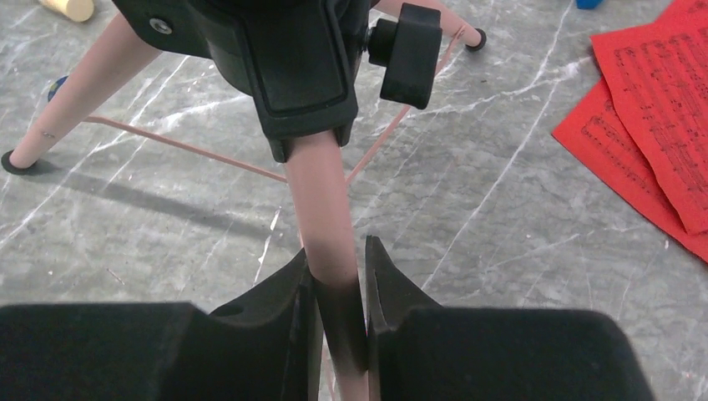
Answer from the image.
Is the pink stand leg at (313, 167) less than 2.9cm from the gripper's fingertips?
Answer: no
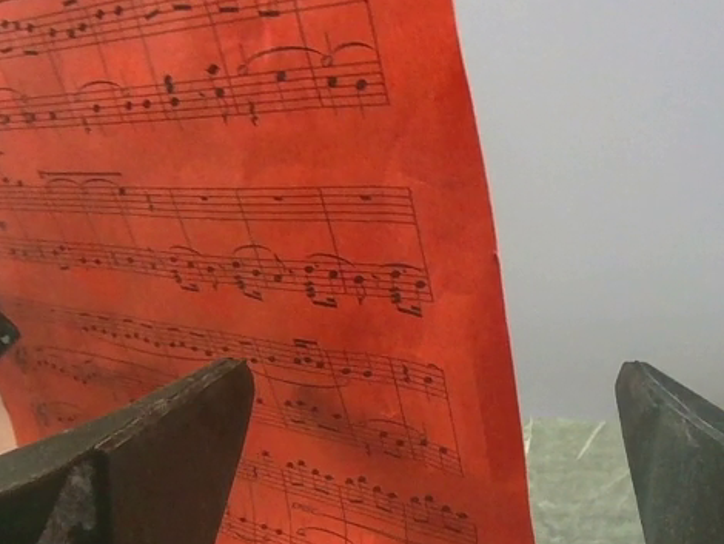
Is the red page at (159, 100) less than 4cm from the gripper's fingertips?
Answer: no
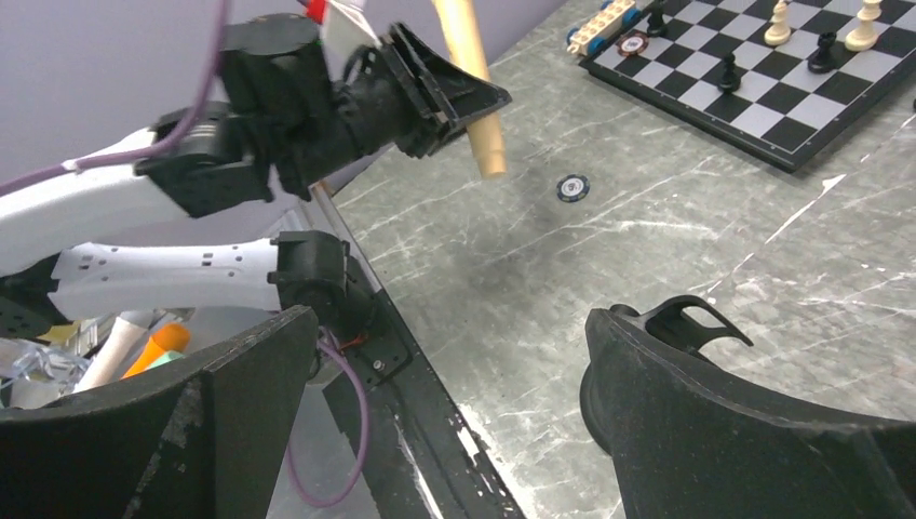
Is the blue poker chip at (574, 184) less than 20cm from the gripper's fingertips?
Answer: no
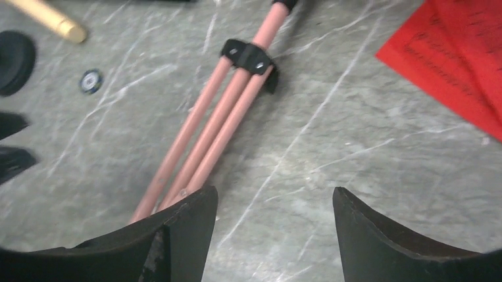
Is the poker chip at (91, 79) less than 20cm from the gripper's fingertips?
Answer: no
